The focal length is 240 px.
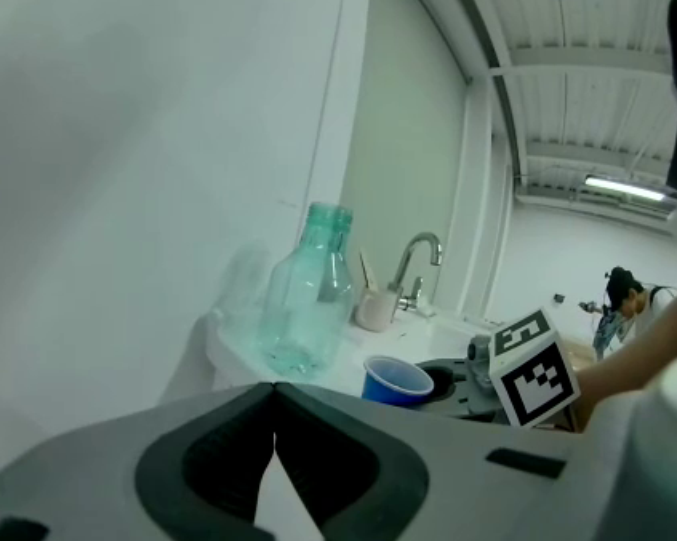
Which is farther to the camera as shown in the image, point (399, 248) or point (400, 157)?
point (399, 248)

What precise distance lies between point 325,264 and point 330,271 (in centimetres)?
1.2

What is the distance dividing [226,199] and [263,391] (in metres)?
0.31

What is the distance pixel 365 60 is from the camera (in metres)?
0.70

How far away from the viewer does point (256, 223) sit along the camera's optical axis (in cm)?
37.4

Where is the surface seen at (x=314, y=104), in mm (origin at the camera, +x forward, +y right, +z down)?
(408, -31, -315)

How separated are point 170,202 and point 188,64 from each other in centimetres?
20.2

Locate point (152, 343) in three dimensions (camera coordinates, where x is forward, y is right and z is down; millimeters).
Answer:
(279, -267, 113)

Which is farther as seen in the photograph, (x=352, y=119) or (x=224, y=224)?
(x=352, y=119)

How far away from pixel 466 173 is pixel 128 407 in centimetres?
225.4

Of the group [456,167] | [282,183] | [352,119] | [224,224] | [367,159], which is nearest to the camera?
[224,224]

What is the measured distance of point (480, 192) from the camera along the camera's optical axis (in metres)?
1.77

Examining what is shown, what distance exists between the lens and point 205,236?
0.31 meters

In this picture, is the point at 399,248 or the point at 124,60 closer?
the point at 124,60

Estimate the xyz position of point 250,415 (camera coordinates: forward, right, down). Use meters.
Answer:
(0.081, -0.031, 0.057)

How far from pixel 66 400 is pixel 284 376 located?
0.33 metres

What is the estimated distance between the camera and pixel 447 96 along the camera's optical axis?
1.41m

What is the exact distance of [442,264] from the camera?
187.0 centimetres

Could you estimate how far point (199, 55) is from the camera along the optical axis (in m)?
0.23

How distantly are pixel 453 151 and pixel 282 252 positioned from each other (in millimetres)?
1702

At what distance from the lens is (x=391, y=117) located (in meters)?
0.89

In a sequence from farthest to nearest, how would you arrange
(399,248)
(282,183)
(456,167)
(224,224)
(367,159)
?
1. (456,167)
2. (399,248)
3. (367,159)
4. (282,183)
5. (224,224)

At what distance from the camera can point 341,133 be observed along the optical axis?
47.4 cm
